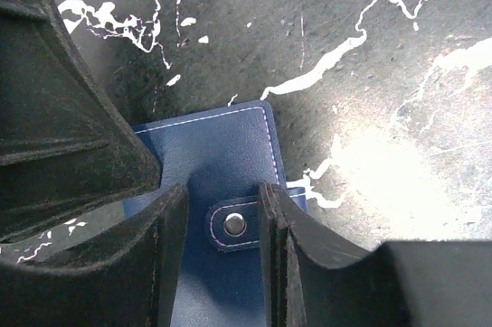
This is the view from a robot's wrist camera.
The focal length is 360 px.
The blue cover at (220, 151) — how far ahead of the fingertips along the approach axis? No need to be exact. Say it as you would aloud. Sixteen millimetres.
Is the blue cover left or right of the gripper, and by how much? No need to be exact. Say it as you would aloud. One millimetre to the left.
